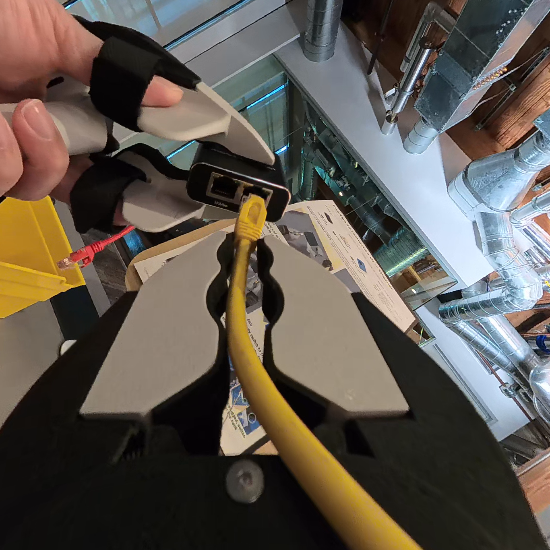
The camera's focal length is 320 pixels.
range the spot at column 308, row 220 to the printed sheet at pixel column 344, row 266: 10.1 centimeters
range the switch at pixel column 223, row 191 to the spot at column 539, row 322: 461.3 centimeters
3D distance between the spot at column 352, row 302 and the spot at column 220, row 80: 362.6 centimeters
